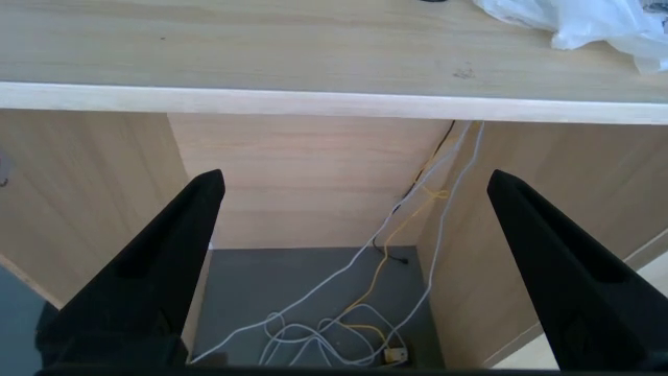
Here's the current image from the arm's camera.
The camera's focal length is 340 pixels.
I'd like the distance from the camera to point 353,262.
It's about 1.188 metres away.
depth from camera for point 624,324
About 0.071 metres from the camera.
Which is nearer in depth, point 276,132 or point 286,352?
Point 276,132 is the nearer one.
Please give distance of point 54,289 from point 624,324.
They're about 0.583 metres apart.
How far off is point 193,30 from whoever took this picture?
0.281 metres.
What's the as-the-crow-flies distance from point 286,352 to point 193,30?
~0.949 metres
Is the separation between point 54,289 and the camera under 1 metre?
yes
